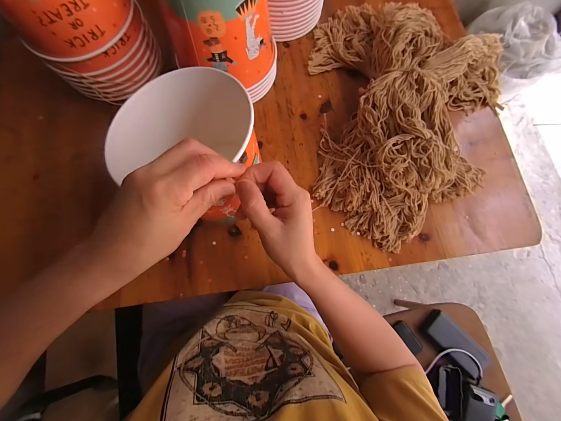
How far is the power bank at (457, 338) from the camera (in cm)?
61.6
